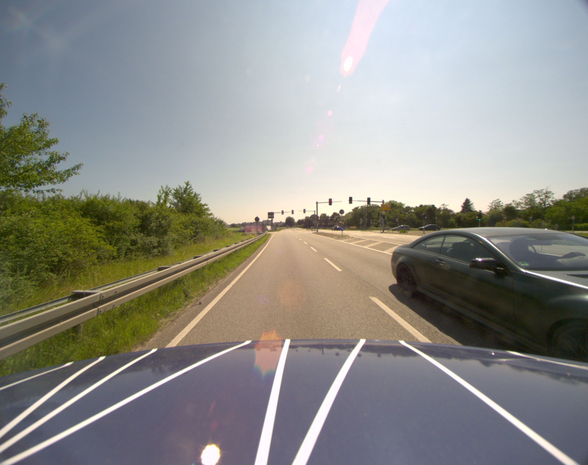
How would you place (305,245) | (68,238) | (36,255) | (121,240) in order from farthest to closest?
(305,245) → (121,240) → (68,238) → (36,255)

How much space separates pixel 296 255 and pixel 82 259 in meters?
8.99

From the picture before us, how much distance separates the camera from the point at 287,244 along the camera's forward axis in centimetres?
2014

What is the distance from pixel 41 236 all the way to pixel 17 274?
1.29 m

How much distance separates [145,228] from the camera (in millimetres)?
11712

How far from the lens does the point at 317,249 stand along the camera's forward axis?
594 inches

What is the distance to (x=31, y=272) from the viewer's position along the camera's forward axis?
17.1 ft

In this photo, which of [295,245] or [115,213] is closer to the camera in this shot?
[115,213]

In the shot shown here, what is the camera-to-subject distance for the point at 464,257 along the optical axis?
4.74 m

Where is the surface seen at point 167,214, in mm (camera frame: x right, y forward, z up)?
(-7539, 12970, 1082)

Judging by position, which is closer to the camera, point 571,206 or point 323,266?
point 323,266

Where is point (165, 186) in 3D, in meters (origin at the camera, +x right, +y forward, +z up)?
(-9.32, 15.72, 3.30)

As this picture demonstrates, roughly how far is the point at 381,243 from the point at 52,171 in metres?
18.8

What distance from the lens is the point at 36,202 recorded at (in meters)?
8.58

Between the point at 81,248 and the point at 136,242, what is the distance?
143 inches

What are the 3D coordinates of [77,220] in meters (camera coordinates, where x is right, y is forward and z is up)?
(-8.01, 7.98, 0.45)

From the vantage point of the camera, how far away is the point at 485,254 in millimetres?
4232

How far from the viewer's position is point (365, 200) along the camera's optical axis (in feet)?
146

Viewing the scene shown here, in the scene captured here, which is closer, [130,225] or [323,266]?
[323,266]

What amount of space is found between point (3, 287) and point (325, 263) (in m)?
9.00

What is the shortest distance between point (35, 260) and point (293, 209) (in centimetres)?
6694

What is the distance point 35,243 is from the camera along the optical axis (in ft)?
17.8

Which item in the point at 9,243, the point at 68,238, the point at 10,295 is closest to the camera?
the point at 10,295
